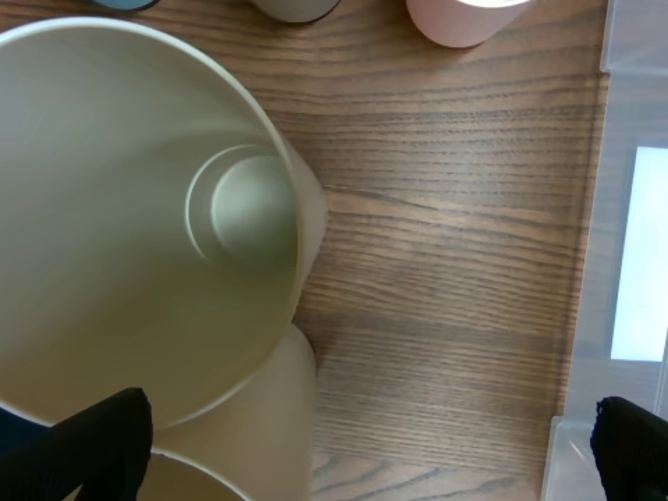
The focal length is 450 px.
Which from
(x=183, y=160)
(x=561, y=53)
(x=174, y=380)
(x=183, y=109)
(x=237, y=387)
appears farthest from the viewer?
(x=561, y=53)

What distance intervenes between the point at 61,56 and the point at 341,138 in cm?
16.5

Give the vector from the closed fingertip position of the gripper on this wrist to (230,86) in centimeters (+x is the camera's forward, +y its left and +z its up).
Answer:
(0.7, 3.1, 7.0)

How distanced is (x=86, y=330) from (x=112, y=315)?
0.014m

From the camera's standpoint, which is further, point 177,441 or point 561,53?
point 561,53

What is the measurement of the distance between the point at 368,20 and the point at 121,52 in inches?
6.88

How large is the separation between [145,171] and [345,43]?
5.19 inches

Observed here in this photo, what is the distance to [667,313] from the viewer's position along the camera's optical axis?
24.7 cm

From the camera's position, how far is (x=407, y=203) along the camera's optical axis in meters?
0.259

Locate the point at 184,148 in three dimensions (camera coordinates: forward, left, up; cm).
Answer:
(20.8, 6.6, 4.6)

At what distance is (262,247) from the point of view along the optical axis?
0.270m

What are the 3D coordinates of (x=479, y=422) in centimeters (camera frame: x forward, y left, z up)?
(26.9, -8.9, -10.6)

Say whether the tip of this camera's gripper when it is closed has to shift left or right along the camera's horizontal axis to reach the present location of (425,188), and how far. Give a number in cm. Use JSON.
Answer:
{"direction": "right", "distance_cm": 4.5}

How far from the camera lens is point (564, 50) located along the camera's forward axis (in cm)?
24.0

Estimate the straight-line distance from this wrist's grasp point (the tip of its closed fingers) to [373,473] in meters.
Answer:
0.214

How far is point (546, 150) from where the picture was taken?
0.247 m

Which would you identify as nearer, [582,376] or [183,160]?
[183,160]

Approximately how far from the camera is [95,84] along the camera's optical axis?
0.418 feet

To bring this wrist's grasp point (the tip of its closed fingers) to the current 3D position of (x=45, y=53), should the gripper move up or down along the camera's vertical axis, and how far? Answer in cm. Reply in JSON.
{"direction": "up", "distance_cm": 7.8}

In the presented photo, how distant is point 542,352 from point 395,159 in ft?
0.474

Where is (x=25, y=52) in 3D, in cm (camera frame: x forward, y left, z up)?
(10.5, 6.7, 4.3)

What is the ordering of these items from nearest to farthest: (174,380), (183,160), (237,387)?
(237,387) < (174,380) < (183,160)

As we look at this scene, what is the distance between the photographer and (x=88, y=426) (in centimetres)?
7.9

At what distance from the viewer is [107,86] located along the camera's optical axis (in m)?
0.131

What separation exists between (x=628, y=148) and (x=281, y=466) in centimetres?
24.3

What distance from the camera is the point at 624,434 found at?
7.9cm

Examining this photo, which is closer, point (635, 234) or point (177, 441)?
point (177, 441)
